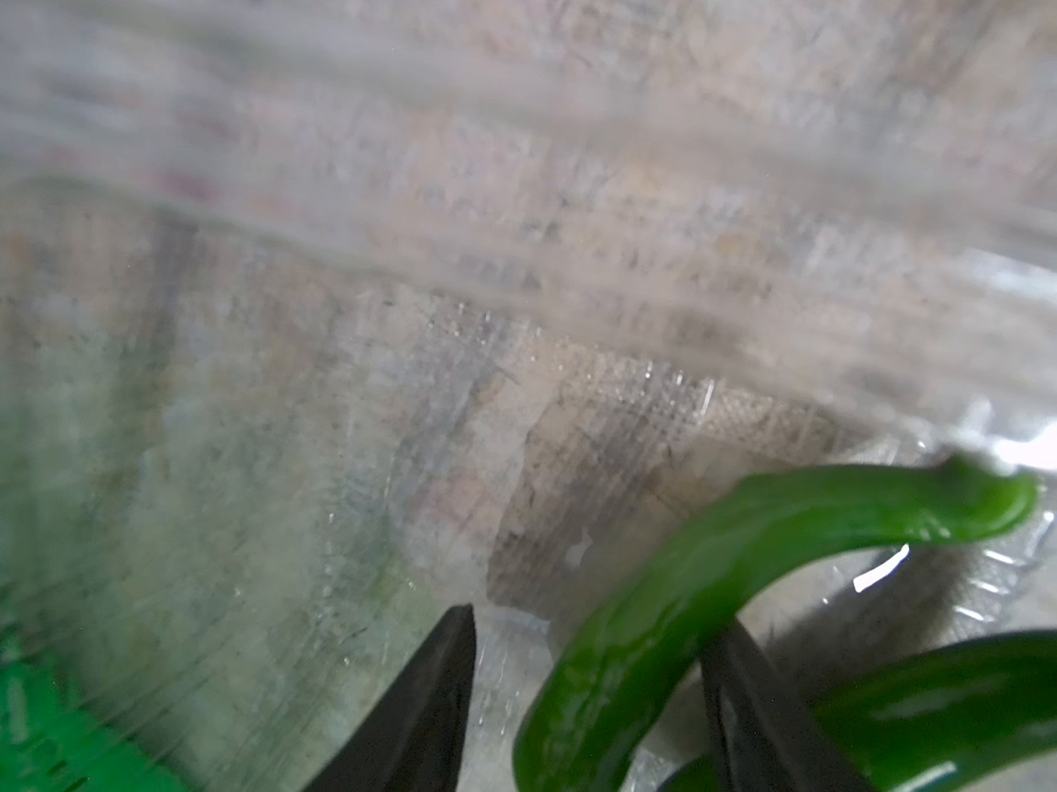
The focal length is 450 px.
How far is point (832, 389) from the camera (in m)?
0.082
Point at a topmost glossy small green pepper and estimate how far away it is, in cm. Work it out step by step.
Position in the image: (634, 647)
Edges: (514, 745), (932, 467)
Size in pixels = √((932 - 514)² + (745 - 467)²) = 502 px
Actual size ≈ 8.9 cm
Depth = focal length × actual size / size in pixels = 450 × 8.9 / 502 = 8.0 cm
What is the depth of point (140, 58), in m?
0.096
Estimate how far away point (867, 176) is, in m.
0.074
